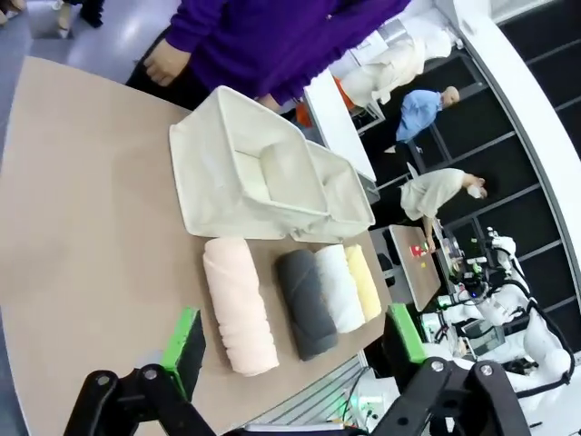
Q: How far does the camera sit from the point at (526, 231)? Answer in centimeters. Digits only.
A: 358.7
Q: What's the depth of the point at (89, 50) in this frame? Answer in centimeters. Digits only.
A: 141.2
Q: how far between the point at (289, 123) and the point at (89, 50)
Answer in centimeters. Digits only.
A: 151.6
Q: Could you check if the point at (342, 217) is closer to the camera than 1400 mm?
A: yep
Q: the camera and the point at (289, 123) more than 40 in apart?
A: nope
